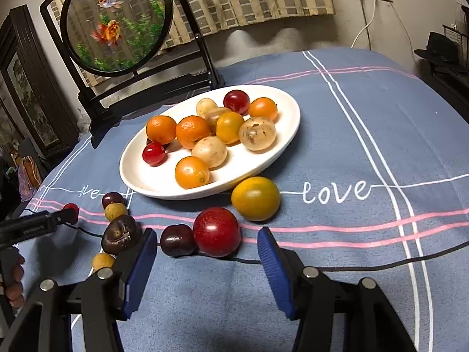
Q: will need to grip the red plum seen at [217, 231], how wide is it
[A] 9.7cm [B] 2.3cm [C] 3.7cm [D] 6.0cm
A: C
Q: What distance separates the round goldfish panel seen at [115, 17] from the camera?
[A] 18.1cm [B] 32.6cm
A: B
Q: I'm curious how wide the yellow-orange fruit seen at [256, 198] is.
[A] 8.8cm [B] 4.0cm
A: B
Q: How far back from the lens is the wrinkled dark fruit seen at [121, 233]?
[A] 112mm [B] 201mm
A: B
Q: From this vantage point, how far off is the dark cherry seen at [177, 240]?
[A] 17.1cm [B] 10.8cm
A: A
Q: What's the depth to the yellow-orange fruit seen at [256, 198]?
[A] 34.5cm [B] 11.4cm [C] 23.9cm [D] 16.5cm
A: D
